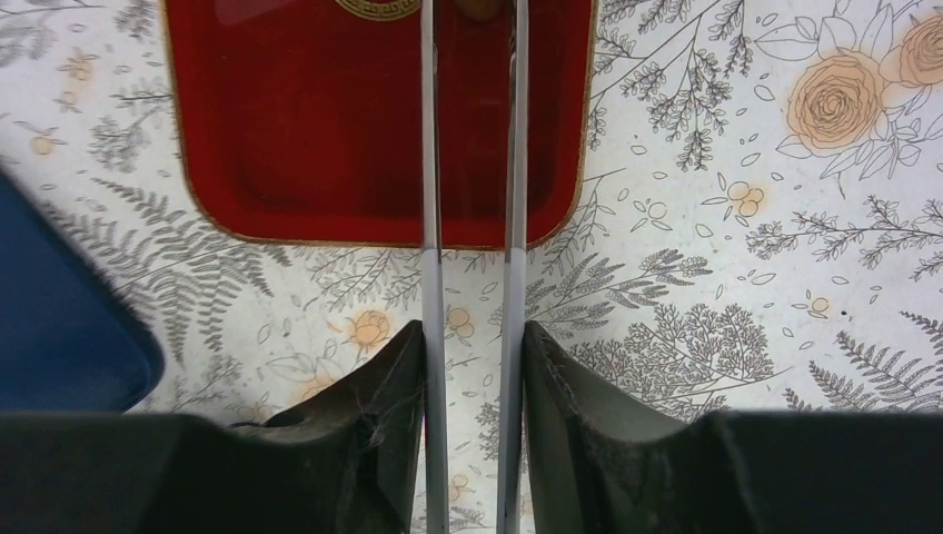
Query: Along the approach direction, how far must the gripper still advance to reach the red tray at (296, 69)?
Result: 11.8 centimeters.
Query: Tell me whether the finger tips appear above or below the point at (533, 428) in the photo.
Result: Above.
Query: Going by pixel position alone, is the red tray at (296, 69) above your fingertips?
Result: Yes.
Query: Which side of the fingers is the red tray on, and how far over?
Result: 7.7 centimeters left.
